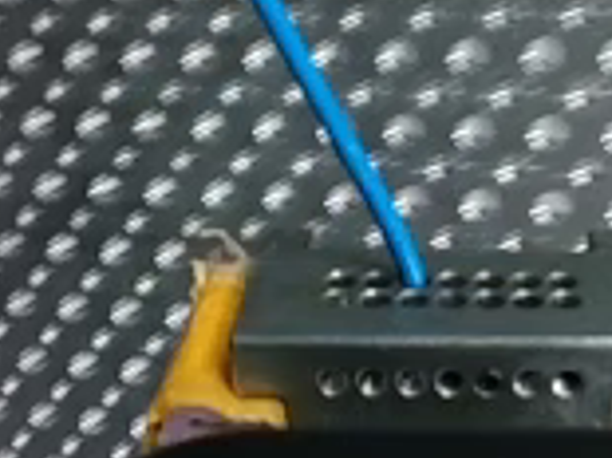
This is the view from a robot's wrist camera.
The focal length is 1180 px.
Between the grey metal connector at (444, 313) and the surface at (155, 37), the distance is 24 cm.
The grey metal connector at (444, 313) lies at roughly 12 cm from the camera.
In terms of distance to the camera, between the surface at (250, 290) and the surface at (562, 61) the larger belongs to the surface at (562, 61).
The depth at the surface at (523, 37) is 29 cm.
The 3D distance between the surface at (250, 290) and the surface at (5, 428) comes to 31 cm.
The camera sees the surface at (5, 428) at a depth of 42 cm.
From the lens, the surface at (120, 309) is about 38 cm away.
In camera coordinates, the surface at (270, 325) has a depth of 12 cm.
